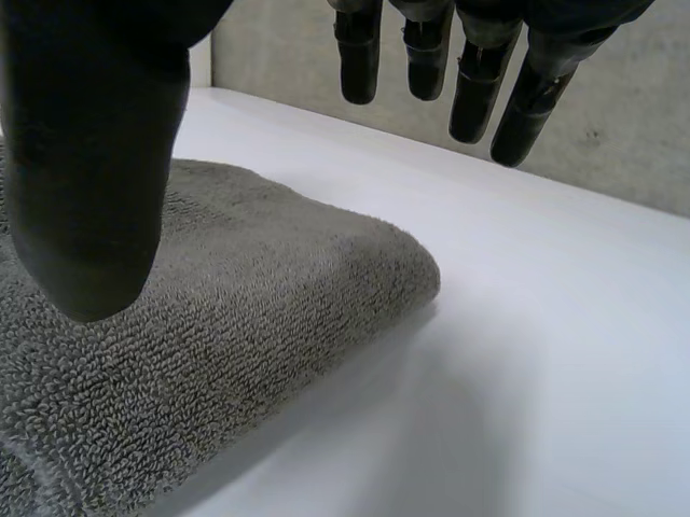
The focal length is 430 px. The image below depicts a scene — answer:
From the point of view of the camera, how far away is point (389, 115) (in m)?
0.76

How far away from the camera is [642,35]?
531 mm

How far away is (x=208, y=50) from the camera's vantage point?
0.92 meters

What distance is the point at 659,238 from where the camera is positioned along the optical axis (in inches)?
19.50

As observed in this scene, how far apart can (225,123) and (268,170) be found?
0.731 feet

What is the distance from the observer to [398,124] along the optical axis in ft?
2.48

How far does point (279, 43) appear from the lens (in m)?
0.84

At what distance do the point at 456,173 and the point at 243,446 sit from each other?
50.6cm

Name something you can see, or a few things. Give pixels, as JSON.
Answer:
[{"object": "towel", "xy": [217, 335]}]

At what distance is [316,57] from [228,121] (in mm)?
237

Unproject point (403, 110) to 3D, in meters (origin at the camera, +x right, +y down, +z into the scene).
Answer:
(0.109, -0.253, 0.741)

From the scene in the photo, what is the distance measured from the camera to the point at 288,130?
68.5 cm

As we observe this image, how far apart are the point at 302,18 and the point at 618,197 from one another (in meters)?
0.62

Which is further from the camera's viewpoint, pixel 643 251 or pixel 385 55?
pixel 385 55

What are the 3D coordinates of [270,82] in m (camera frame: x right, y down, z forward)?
(-0.149, -0.361, 0.885)

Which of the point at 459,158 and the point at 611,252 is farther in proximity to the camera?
the point at 459,158

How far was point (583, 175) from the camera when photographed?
618mm
